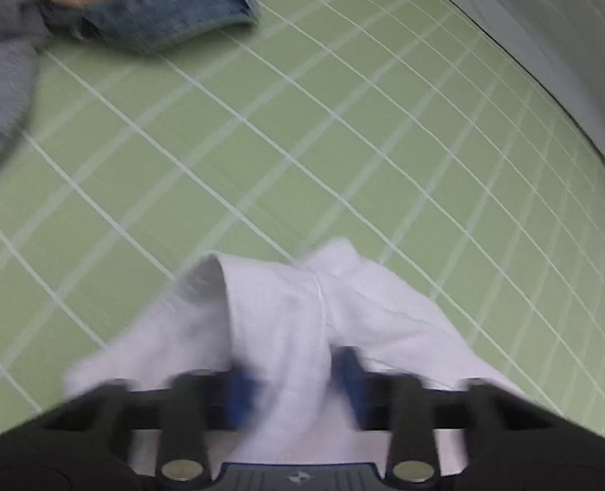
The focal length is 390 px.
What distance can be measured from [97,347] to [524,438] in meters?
0.168

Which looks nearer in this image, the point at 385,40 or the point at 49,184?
the point at 49,184

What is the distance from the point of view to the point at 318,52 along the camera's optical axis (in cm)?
24.8

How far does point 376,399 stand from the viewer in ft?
0.315

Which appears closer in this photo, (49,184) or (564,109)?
(49,184)

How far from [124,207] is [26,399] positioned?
0.351 ft

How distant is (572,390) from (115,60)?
400mm

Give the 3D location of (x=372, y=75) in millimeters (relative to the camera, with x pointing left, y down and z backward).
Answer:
(-50, -122, -257)

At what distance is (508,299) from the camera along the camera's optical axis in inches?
9.38

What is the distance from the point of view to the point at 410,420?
3.00 inches

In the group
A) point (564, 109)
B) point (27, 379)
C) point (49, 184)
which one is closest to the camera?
point (27, 379)

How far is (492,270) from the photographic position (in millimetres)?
240

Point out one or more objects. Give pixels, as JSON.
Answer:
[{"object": "white garment", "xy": [288, 333]}]

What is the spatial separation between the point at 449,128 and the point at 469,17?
0.182m

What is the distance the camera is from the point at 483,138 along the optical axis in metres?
0.275

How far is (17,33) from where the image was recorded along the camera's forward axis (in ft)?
0.519

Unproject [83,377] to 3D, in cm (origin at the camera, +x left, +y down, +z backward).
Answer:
(9.4, 5.6, -14.2)

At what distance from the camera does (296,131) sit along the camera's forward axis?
22.2cm
